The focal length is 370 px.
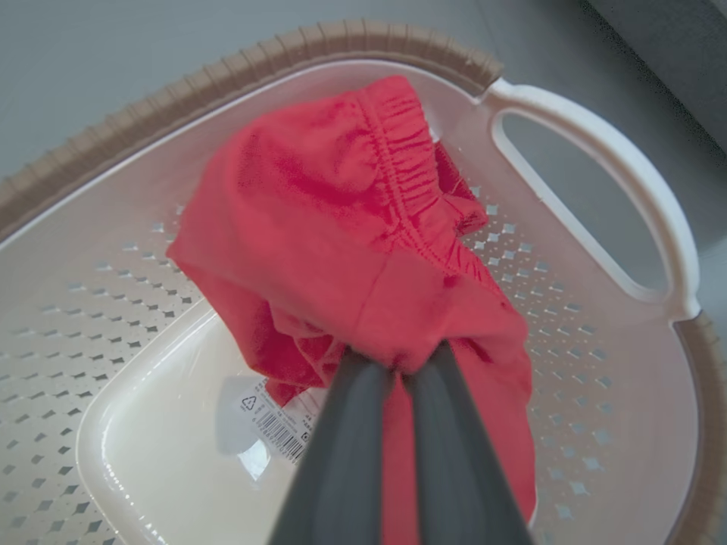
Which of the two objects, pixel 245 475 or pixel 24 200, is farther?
pixel 245 475

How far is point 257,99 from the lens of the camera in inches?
5.57

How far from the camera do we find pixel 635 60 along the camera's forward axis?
1.095ft

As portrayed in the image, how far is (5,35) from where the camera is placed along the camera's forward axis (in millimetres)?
277

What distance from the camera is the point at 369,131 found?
11.9 centimetres

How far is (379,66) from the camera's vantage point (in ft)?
0.459

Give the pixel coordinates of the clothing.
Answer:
[347,219]

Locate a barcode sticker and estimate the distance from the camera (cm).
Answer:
(277, 428), 25.1 cm

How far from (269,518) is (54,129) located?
0.992 feet

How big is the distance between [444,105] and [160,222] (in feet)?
0.436

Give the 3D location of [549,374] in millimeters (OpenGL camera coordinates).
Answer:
(98, -54, -186)

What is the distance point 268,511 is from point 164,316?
140 mm

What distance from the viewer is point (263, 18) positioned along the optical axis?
30.0cm

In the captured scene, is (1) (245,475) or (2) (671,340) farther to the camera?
(1) (245,475)

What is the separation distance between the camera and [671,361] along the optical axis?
0.128 metres

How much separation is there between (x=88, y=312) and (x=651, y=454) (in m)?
0.256

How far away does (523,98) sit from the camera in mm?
120

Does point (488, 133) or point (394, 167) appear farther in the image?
point (488, 133)

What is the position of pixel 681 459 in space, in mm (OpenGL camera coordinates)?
(115, -69, -120)
